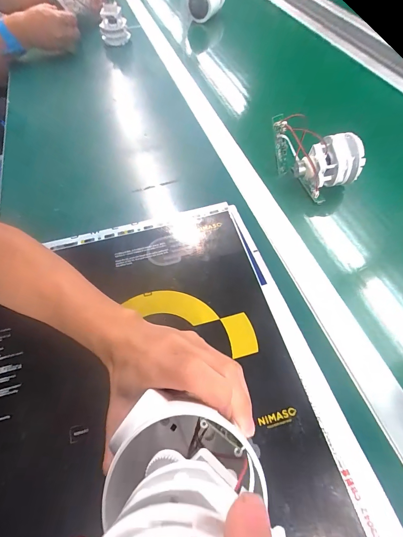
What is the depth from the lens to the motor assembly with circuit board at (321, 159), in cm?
38.1
